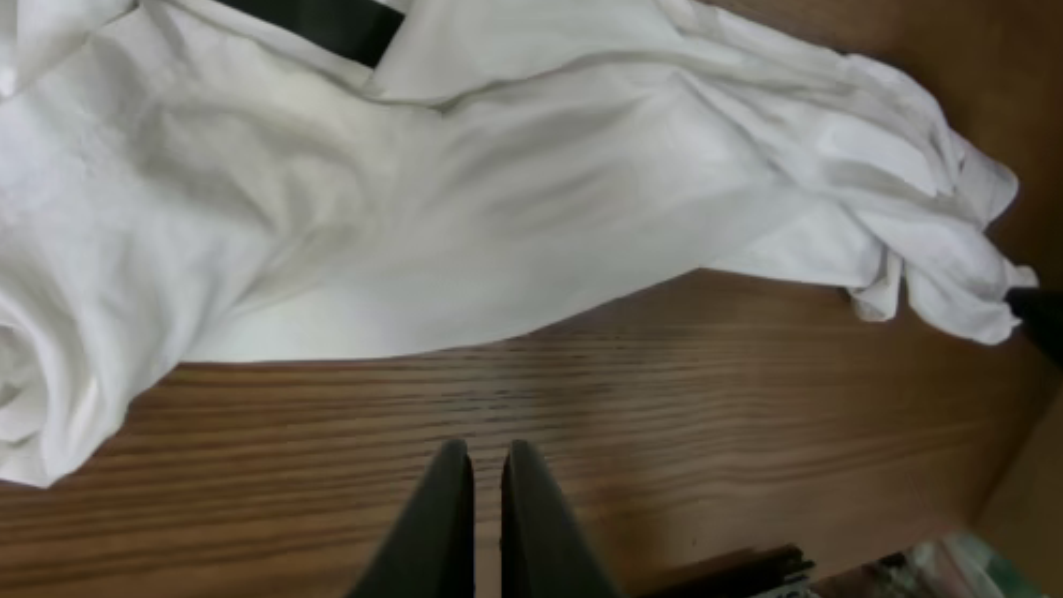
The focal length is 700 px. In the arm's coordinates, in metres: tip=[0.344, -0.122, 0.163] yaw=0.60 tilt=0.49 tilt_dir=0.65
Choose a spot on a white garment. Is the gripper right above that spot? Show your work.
White garment: at (200, 211)
Spot straight below the gripper: (271, 160)
Offset right in the picture ~ -0.023 m
Offset up in the picture ~ -0.006 m
Picture right, in the arm's axes = (cos(yaw), sin(yaw)) = (cos(0.60), sin(0.60)) = (0.825, 0.565)
Picture up, in the arm's axes = (-sin(yaw), cos(yaw)) = (-0.565, 0.825)
Move = offset right * picture right + offset up * picture up = -0.023 * (0.825, 0.565) + (-0.006) * (-0.565, 0.825) = (-0.016, -0.018) m
Goal = tip + move = (0.344, -0.122) + (-0.016, -0.018) = (0.328, -0.140) m
Length of the move = sqrt((-0.016)**2 + (-0.018)**2) = 0.024 m
Lined up (within 0.02 m)? 0.024 >= 0.02, so no
